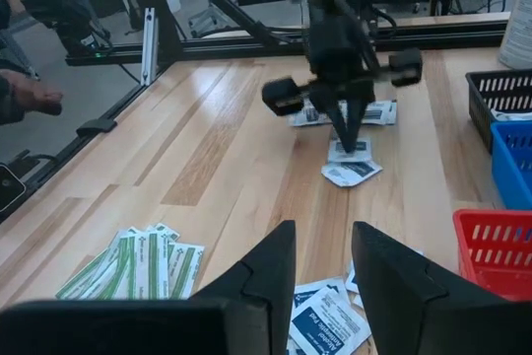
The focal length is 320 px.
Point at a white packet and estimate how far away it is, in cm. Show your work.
Location: (347, 174)
Opposite edges: (324, 175), (374, 173)
Size in pixels = √((374 − 324)² + (175 − 173)²) = 50 px
Actual size ≈ 5.5 cm
Depth = focal length × actual size / size in pixels = 320 × 5.5 / 50 = 35.2 cm
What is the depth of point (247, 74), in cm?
59.2
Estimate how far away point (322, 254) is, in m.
0.285
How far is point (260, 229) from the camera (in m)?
0.315
